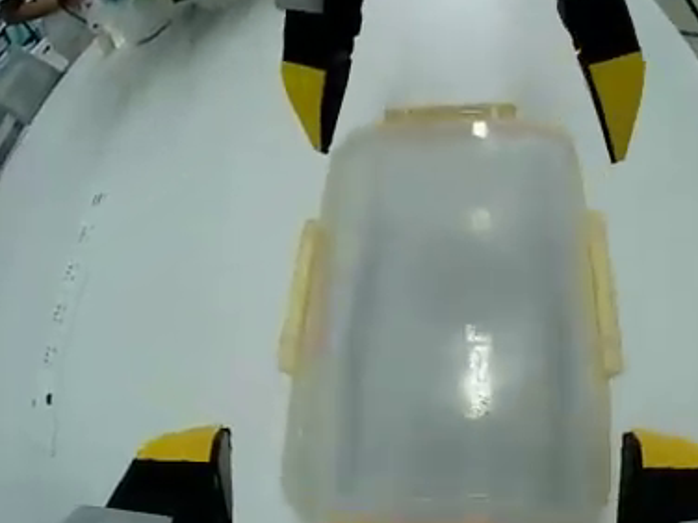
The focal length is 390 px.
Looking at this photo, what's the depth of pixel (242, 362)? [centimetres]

23 cm.

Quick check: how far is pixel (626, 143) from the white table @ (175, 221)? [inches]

12 in.

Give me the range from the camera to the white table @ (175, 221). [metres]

0.30 m.

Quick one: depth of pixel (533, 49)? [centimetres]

27 cm.

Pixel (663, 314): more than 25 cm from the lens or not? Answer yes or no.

No.

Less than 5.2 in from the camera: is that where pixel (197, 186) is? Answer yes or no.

No.

